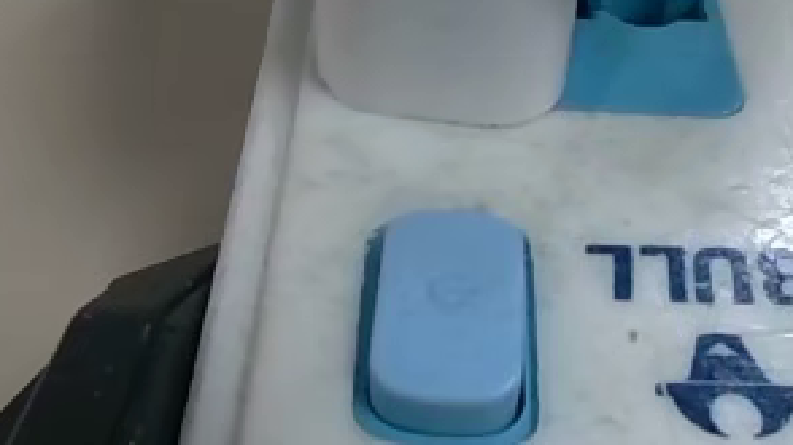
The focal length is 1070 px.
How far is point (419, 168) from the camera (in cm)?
9.5
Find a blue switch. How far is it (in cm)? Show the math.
Location: (449, 373)
Endpoints: (365, 327), (530, 327)
Apparent size = 530 - 365 = 165 px
True size: about 1.2 cm
Distance from the camera = focal length * true size / apparent size = 1070 * 1.2 / 165 = 7.8 cm
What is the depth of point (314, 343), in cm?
8.0
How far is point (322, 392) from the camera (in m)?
0.077
